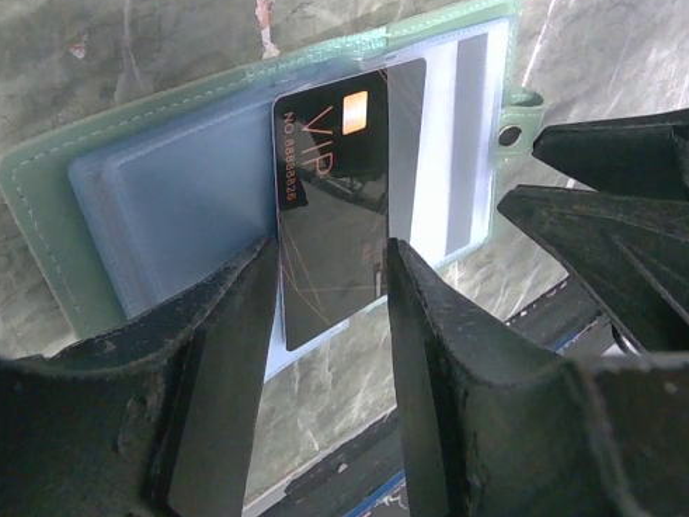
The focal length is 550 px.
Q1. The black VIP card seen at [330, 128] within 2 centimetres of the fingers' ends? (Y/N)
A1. N

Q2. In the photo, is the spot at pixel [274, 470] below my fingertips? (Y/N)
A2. Y

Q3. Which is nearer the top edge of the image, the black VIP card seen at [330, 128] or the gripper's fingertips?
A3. the black VIP card seen at [330, 128]

